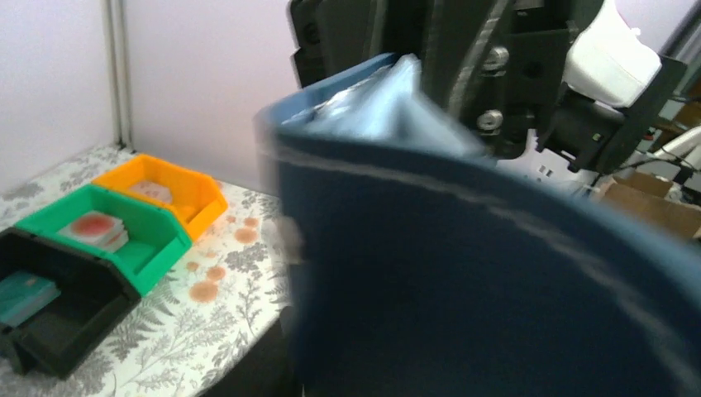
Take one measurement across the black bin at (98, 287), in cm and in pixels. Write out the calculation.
Physical span ≈ 15.2 cm
Edges: (70, 247), (70, 375)
Apparent span = 375 − 247 = 128 px
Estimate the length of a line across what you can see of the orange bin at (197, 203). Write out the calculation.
Physical span ≈ 18.4 cm
Edges: (124, 164), (217, 217)
Apparent span = √((217 − 124)² + (217 − 164)²) = 107 px
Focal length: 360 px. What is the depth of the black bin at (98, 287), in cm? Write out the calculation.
Distance = focal length × physical span ÷ apparent span = 360 × 15.2 ÷ 128 = 42.8 cm
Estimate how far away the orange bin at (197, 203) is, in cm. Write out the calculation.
Distance = focal length × physical span ÷ apparent span = 360 × 18.4 ÷ 107 = 61.9 cm
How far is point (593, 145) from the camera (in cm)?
39.2
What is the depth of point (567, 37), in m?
0.120
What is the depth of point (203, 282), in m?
0.558
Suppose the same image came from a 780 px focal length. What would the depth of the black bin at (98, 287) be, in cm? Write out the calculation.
Distance = focal length × physical span ÷ apparent span = 780 × 15.2 ÷ 128 = 92.6 cm
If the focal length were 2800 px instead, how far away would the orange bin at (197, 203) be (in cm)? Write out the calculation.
Distance = focal length × physical span ÷ apparent span = 2800 × 18.4 ÷ 107 = 481.5 cm
